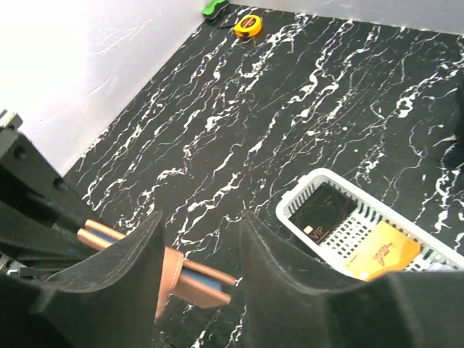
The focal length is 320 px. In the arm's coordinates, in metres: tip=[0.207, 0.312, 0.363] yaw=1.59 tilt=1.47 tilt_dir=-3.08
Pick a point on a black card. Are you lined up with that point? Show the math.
Black card: at (323, 212)
Where the gripper would land if it went straight down: (301, 325)
Error right in the picture ~ 0.061 m
Error up in the picture ~ 0.146 m
Picture right, in the arm's axes = (cos(yaw), sin(yaw)) = (cos(1.59), sin(1.59)) = (-0.019, 1.000)
Picture up, in the arm's axes = (-sin(yaw), cos(yaw)) = (-1.000, -0.019)
Move = error right * picture right + error up * picture up = 0.061 * (-0.019, 1.000) + 0.146 * (-1.000, -0.019) = (-0.147, 0.058) m
Goal = tip + move = (0.207, 0.312) + (-0.147, 0.058) = (0.060, 0.370) m
Distance to move = sqrt((-0.147)**2 + 0.058**2) = 0.158 m
Lined up (within 0.02 m)? 0.158 >= 0.02, so no
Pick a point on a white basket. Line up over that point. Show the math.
White basket: at (438, 257)
Where the gripper would land if it went straight down: (301, 325)
Error right in the picture ~ 0.179 m
Error up in the picture ~ 0.060 m
Picture right, in the arm's axes = (cos(yaw), sin(yaw)) = (cos(1.59), sin(1.59)) = (-0.019, 1.000)
Picture up, in the arm's axes = (-sin(yaw), cos(yaw)) = (-1.000, -0.019)
Move = error right * picture right + error up * picture up = 0.179 * (-0.019, 1.000) + 0.060 * (-1.000, -0.019) = (-0.063, 0.178) m
Goal = tip + move = (0.207, 0.312) + (-0.063, 0.178) = (0.144, 0.490) m
Distance to move = sqrt((-0.063)**2 + 0.178**2) = 0.189 m
Lined up before the move (within 0.02 m)? 0.189 >= 0.02, so no
